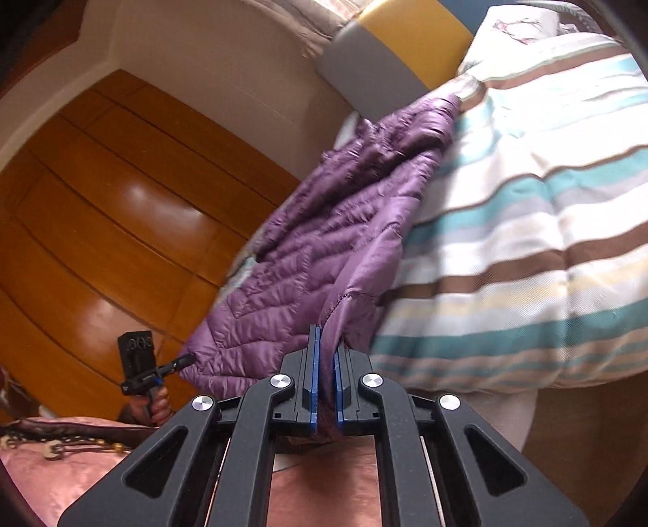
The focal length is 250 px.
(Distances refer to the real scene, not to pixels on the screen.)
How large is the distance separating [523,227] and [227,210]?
5.323 feet

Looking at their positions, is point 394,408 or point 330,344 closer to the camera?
point 394,408

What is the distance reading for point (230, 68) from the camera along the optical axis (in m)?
1.179

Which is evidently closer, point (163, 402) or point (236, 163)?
point (163, 402)

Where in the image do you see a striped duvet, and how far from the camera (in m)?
(526, 226), 0.122 m

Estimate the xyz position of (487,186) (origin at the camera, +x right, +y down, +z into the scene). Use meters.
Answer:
(0.142, -0.073, 0.175)

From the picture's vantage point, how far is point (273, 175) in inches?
71.86

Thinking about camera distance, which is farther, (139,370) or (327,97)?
(327,97)

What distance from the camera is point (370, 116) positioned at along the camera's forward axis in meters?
1.056

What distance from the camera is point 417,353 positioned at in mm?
159

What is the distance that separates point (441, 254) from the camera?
18.0 cm

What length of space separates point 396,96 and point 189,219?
1325 mm

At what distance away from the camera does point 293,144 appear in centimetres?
168.9

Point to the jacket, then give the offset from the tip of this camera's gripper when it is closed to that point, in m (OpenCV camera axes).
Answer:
[324, 251], offset (-0.001, -0.057, 0.155)

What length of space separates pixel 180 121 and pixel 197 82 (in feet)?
1.071

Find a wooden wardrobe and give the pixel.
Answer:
(101, 195)

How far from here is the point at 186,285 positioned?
1.250m

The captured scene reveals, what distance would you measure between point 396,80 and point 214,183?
127.2 centimetres

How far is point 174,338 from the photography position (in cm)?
114.5

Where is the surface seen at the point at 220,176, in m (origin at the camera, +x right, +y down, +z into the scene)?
(-0.714, -0.644, 1.529)
